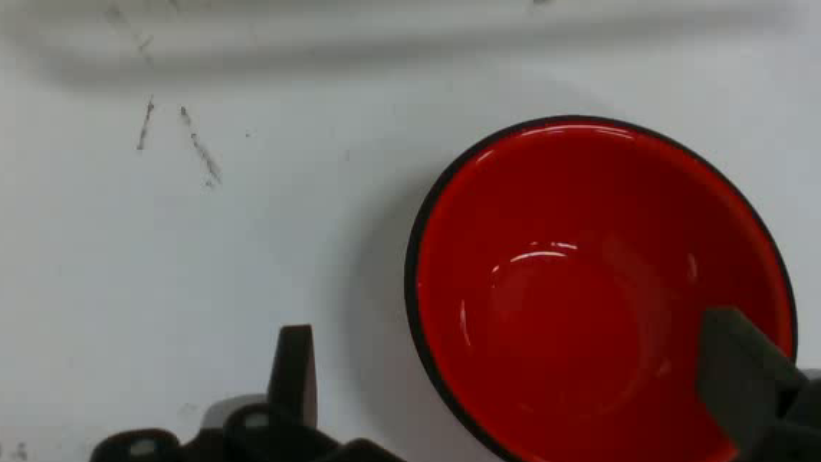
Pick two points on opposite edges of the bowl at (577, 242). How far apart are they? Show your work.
Real size ~ 14.5 cm
Edges: (406, 292), (793, 302)
Size in the image = sqrt((793 - 406)**2 + (302 - 292)**2) = 387 px
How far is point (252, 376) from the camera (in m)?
0.352
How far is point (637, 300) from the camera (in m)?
0.365
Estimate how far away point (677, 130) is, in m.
0.417
